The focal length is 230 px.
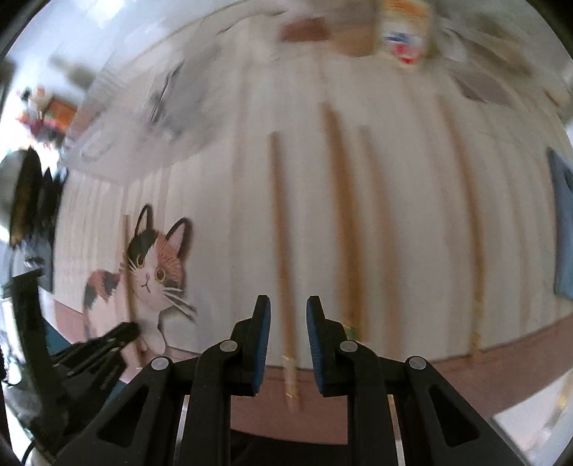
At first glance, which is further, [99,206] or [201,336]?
[99,206]

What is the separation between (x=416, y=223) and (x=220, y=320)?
168 mm

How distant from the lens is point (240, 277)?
0.561ft

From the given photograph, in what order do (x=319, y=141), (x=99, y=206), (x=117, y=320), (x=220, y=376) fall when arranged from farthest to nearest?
1. (x=99, y=206)
2. (x=117, y=320)
3. (x=319, y=141)
4. (x=220, y=376)

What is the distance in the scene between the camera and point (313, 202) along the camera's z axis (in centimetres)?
16.4

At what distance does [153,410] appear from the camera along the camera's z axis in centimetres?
4.1

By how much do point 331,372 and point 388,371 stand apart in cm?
1.9

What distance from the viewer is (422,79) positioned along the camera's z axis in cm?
15.4

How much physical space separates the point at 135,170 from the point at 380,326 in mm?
313

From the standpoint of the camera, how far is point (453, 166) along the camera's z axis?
0.450ft

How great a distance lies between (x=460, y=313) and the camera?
0.120 metres

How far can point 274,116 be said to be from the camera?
18.8 cm

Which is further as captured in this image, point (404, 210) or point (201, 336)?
point (201, 336)

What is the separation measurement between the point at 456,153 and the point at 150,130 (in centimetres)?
34.5

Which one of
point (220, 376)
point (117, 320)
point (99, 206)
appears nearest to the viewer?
point (220, 376)

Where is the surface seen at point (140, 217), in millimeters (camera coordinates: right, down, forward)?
(-165, -19, 219)

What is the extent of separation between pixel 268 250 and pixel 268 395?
118 mm

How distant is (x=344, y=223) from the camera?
0.510ft

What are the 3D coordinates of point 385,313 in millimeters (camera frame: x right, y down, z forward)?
(67, 54, 137)

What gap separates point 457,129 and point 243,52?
0.261m

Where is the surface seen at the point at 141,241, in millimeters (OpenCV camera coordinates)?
(-158, 8, 212)

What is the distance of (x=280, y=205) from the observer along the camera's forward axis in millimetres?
171

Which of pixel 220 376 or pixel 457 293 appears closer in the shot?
pixel 220 376
